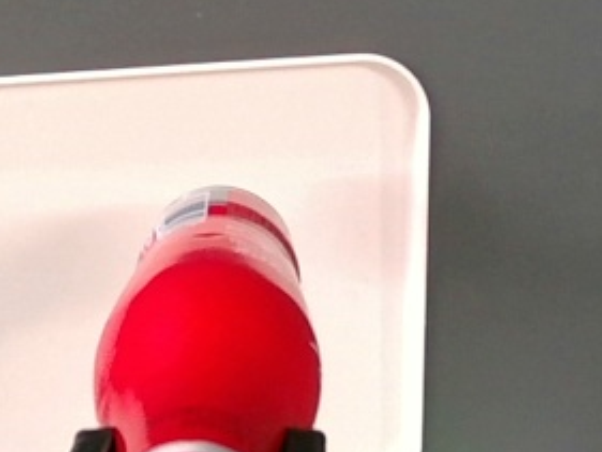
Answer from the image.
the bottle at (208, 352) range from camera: 0.16 meters.
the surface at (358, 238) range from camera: 0.46 meters.
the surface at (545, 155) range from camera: 0.46 meters.
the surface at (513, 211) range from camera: 0.47 meters.
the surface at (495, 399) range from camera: 0.52 meters.
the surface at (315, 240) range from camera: 0.46 meters.
